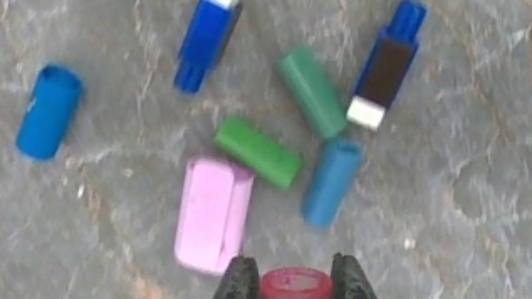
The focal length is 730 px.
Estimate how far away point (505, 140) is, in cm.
23.9
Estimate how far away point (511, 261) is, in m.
0.256
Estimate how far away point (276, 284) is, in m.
0.122
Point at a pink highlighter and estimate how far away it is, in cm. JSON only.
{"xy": [296, 288], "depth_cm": 12.1}
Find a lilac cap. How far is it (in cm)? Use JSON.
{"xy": [217, 182], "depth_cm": 24.6}
